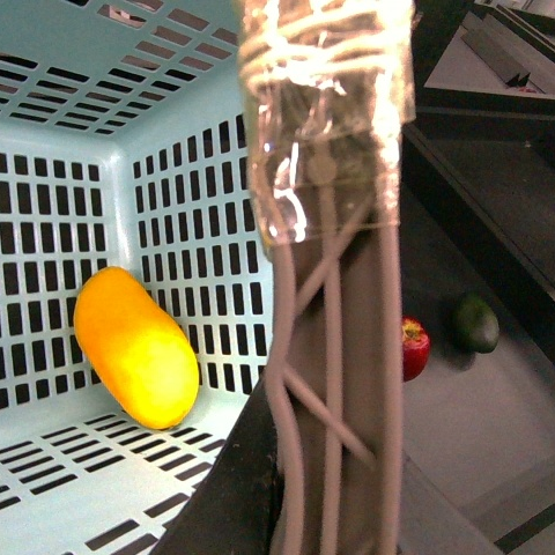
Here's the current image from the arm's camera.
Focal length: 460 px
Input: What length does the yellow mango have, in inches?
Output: 4.3
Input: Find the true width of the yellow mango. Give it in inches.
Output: 2.3
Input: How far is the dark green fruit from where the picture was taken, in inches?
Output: 26.9
